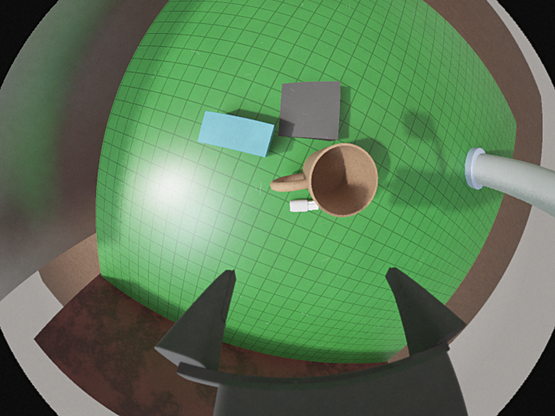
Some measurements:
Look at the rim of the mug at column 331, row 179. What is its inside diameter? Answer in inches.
2.6 inches
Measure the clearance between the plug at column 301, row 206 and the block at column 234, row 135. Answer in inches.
2.7 inches
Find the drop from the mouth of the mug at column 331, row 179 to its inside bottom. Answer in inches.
3.4 inches
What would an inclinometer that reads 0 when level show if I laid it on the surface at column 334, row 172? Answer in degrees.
0°
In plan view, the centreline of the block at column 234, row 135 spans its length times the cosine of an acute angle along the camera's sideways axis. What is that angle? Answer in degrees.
16°
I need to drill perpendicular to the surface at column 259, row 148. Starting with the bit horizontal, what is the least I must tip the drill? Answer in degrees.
90°
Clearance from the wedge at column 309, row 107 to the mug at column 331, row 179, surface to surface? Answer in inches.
0.4 inches
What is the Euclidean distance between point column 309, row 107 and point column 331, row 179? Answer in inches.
4.1 inches
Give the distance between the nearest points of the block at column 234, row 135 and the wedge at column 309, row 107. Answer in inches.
0.2 inches
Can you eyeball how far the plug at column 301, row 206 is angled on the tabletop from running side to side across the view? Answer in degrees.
3°
